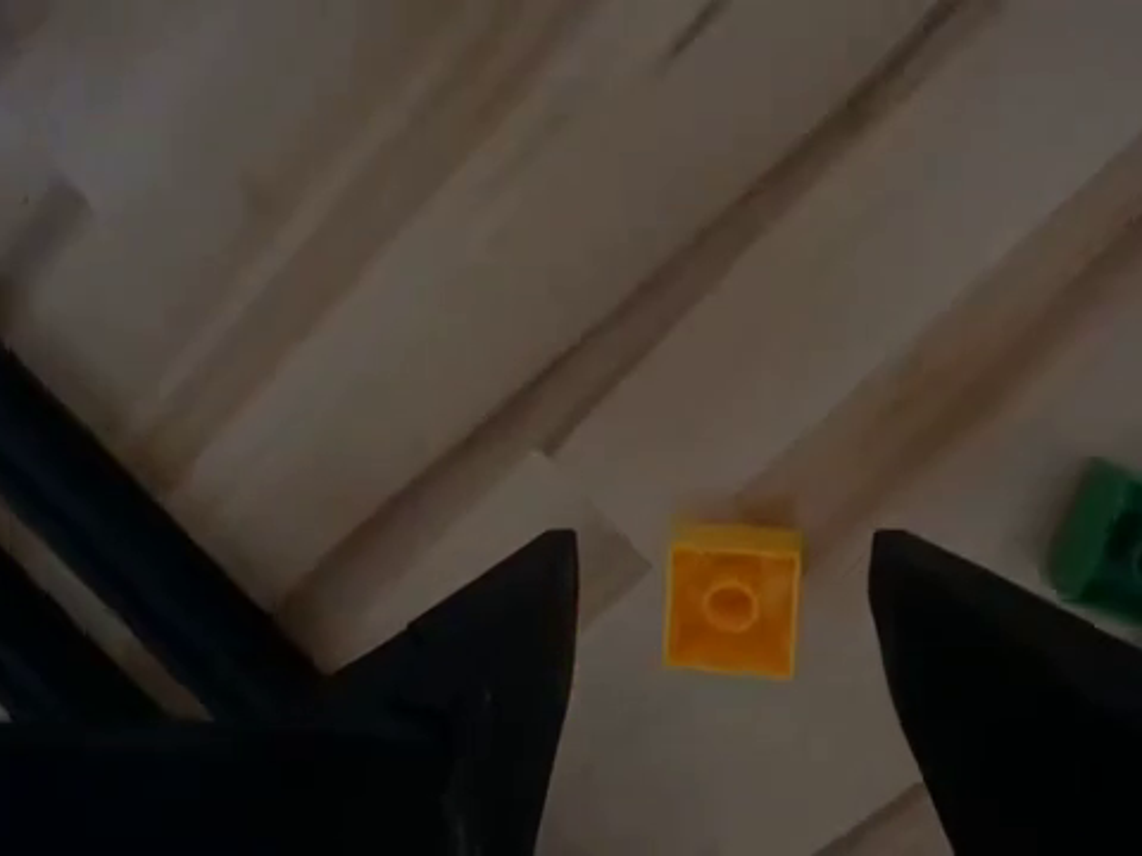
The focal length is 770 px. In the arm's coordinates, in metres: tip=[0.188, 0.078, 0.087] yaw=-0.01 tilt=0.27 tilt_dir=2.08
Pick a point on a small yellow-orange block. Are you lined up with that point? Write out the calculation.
Small yellow-orange block: pixel (733, 562)
Going straight down, the gripper lands at: (752, 470)
Gap right in the image: about -0.004 m
Gap up in the image: about -0.020 m
Image right, in the arm's axes = (cos(yaw), sin(yaw)) = (cos(-0.01), sin(-0.01)) = (1.000, -0.010)
Image up, in the arm's axes = (-sin(yaw), cos(yaw)) = (0.010, 1.000)
Move = gap right * image right + gap up * image up = -0.004 * (1.000, -0.010) + (-0.020) * (0.010, 1.000) = (-0.004, -0.020) m
Target = tip + move = (0.188, 0.078) + (-0.004, -0.020) = (0.184, 0.058) m
Length of the move = sqrt((-0.004)^2 + (-0.020)^2) = 0.02040 m
Lined up (within 0.02 m)? 0.02040 >= 0.02, so no
